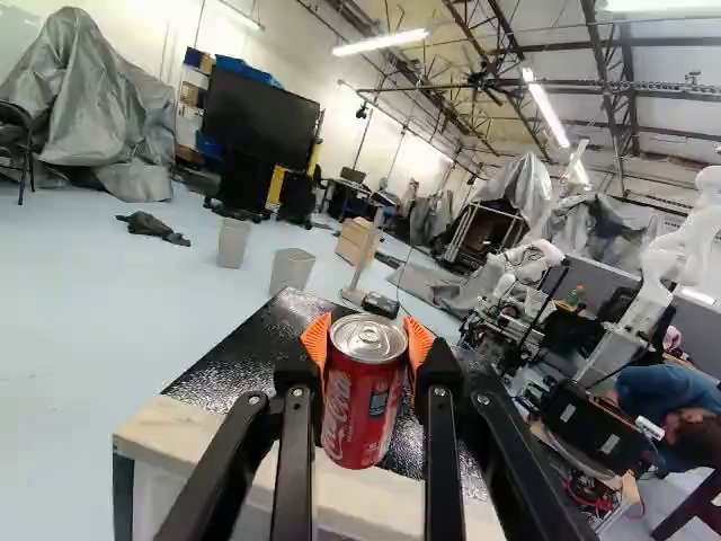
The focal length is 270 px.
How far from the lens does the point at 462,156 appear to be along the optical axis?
8.30 metres

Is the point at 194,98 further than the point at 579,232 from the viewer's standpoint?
Yes

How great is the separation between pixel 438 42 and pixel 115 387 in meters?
7.31

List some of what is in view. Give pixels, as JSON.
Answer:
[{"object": "red can", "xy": [363, 396]}]

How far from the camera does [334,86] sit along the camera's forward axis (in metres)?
6.05

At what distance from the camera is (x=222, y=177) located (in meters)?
3.95

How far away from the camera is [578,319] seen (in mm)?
2339

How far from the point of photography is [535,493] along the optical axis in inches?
3.34

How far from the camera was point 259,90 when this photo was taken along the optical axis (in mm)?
3375

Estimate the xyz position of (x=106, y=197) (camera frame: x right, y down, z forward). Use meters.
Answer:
(-2.954, -0.943, 2.948)

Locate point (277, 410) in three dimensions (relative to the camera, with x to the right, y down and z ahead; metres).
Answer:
(-0.043, 0.060, 0.125)

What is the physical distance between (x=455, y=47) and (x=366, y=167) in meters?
3.27

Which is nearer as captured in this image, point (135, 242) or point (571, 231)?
point (135, 242)

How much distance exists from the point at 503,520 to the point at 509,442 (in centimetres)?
2.6

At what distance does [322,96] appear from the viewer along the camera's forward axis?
6.02 m

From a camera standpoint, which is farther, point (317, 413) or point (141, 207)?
point (141, 207)

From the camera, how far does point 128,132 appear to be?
2.90 metres

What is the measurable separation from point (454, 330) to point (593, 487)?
1726 millimetres
